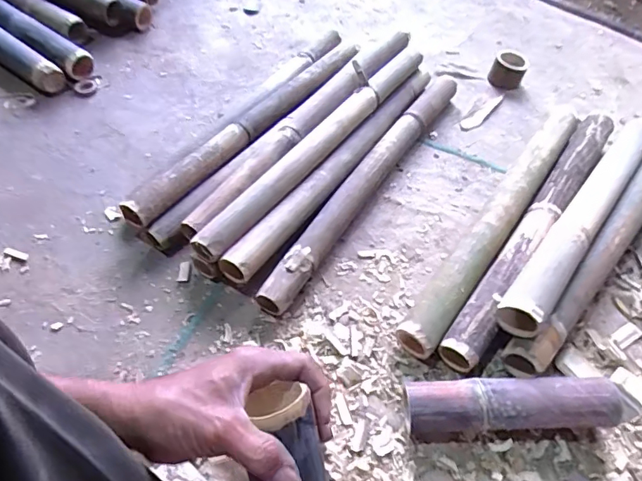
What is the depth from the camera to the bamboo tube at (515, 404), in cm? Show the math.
Edge pixels: (408, 411), (623, 398)
Actual size parallel to the image plane ≈ 27.2 cm
Size in pixels = √((623 − 408)² + (411 − 398)²) = 215 px
Focal length ≈ 470 px
Distance = focal length × actual size ÷ size in pixels = 470 × 27.2 ÷ 215 = 59.5 cm
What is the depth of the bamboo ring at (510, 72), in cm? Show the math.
Edge pixels: (516, 51), (498, 88)
Actual size parallel to the image plane ≈ 9.5 cm
Size in pixels = √((516 − 498)² + (88 − 51)²) = 41 px
Distance = focal length × actual size ÷ size in pixels = 470 × 9.5 ÷ 41 = 108.9 cm
